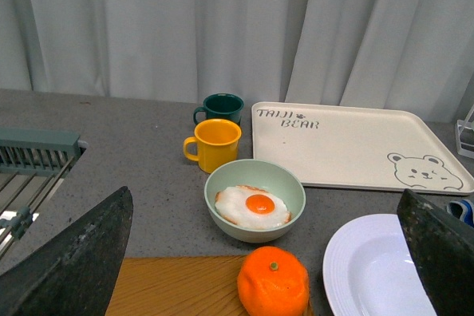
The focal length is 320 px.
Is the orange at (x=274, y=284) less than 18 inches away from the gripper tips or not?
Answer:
yes
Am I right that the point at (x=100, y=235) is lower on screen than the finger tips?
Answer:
yes
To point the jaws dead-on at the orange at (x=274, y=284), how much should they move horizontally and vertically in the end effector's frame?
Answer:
right by 1.1 inches / down by 8.0 inches
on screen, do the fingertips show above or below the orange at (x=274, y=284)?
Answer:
above
